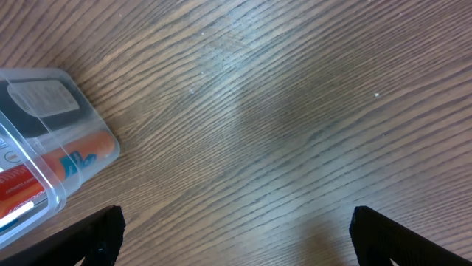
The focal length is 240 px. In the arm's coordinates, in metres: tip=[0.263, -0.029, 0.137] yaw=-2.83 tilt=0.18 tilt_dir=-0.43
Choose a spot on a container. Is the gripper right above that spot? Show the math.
Container: at (60, 145)
Where the gripper would land: (254, 122)
Offset right in the picture ≈ -0.153 m
Offset up in the picture ≈ -0.008 m
Picture right, in the arm's axes = (cos(yaw), sin(yaw)) = (cos(-2.83), sin(-2.83)) = (-0.952, -0.307)
Picture up, in the arm's axes = (-sin(yaw), cos(yaw)) = (0.307, -0.952)
Move = offset right × picture right + offset up × picture up = -0.153 × (-0.952, -0.307) + (-0.008) × (0.307, -0.952) = (0.143, 0.055) m
Target = tip + move = (0.263, -0.029) + (0.143, 0.055) = (0.406, 0.026) m
Length of the move = √(0.143² + 0.055²) = 0.153 m
Lined up (within 0.02 m)? 0.153 ≥ 0.02, so no
